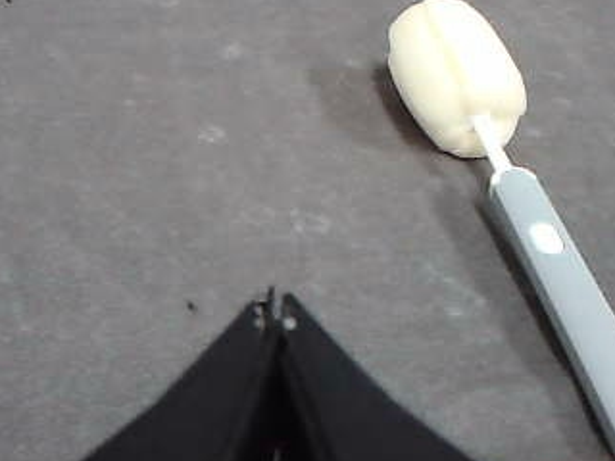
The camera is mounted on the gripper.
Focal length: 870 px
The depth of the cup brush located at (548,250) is 12.8 inches.
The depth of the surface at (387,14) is 20.5 inches.
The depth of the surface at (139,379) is 10.8 inches.
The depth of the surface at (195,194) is 13.9 inches.
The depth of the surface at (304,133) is 15.9 inches.
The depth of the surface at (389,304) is 12.5 inches.
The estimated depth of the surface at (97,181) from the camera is 13.8 inches.
